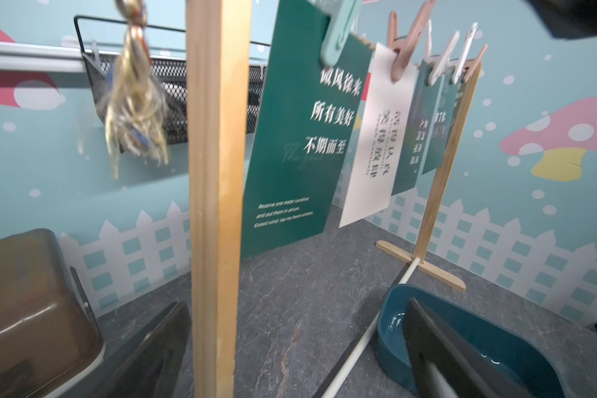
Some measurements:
Along the direction of approach, how far does the white postcard @ column 372, row 137 lie ahead of the tips? (in cm) Format: JSON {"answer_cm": 15.6}
How much lateral travel brings the tool tip in line with the white postcard @ column 372, row 137? (in cm) Format: JSON Count right as positive. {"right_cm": 7.5}
